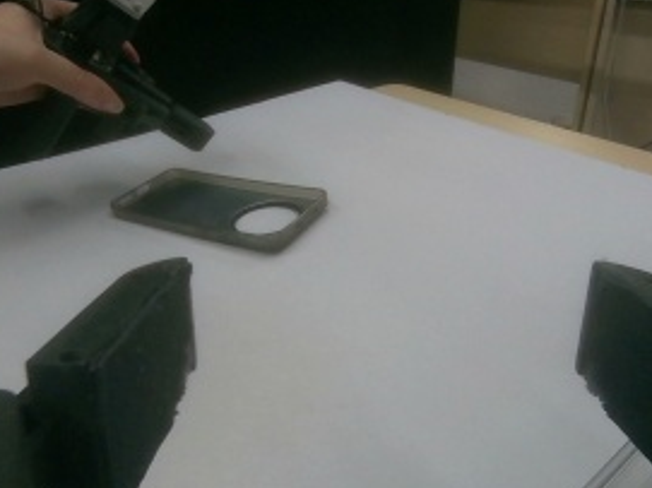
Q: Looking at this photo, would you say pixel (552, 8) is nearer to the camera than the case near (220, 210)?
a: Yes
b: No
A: b
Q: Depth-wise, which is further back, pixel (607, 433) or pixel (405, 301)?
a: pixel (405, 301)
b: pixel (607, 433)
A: a
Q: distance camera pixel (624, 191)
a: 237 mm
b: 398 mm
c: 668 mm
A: b
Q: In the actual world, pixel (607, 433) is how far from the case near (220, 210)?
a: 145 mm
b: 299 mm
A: b
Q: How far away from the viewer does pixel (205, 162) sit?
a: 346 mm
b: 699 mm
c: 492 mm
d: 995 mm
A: c
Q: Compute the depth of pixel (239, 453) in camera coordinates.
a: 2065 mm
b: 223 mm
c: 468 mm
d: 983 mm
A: b
